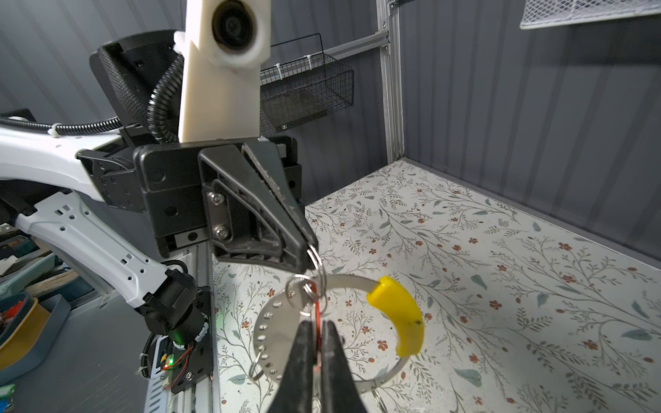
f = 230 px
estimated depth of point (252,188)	11.1 cm.
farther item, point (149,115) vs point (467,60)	Point (467,60).
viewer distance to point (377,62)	75.1 cm.
